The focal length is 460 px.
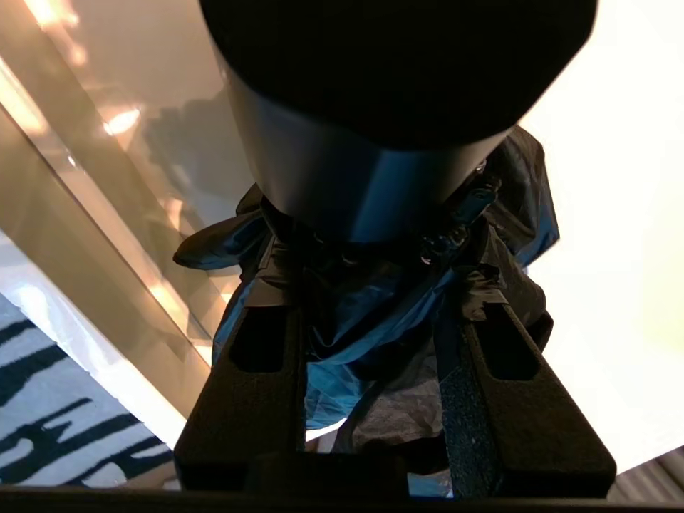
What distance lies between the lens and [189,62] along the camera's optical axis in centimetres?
25.3

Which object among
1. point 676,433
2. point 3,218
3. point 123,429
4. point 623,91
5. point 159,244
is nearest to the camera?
point 3,218

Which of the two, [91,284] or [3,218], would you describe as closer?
[3,218]

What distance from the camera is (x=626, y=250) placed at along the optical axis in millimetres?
251

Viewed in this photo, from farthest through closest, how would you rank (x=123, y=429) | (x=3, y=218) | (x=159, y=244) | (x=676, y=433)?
(x=123, y=429), (x=676, y=433), (x=159, y=244), (x=3, y=218)

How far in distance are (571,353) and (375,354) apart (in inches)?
8.92

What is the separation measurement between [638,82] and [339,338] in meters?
0.171

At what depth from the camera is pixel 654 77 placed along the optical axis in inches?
7.56

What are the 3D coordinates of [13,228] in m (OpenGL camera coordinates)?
(-0.119, 0.010, -0.161)

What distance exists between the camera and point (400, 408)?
0.403 feet

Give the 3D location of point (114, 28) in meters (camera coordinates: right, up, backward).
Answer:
(-0.118, 0.118, -0.233)

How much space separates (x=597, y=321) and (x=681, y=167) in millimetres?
101

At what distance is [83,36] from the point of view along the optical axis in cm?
23.1

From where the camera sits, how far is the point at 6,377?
0.660 meters

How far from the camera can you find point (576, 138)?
0.652ft

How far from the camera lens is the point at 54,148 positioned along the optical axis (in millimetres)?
203

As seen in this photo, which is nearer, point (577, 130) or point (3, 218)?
point (3, 218)

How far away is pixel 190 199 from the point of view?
0.983 feet

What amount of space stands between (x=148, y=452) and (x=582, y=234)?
84.8 centimetres

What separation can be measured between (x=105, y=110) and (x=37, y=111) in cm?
6.1

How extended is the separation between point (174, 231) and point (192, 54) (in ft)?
0.361

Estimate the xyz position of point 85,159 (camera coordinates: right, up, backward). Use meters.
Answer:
(-0.127, 0.048, -0.222)

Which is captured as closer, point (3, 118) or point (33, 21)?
point (3, 118)
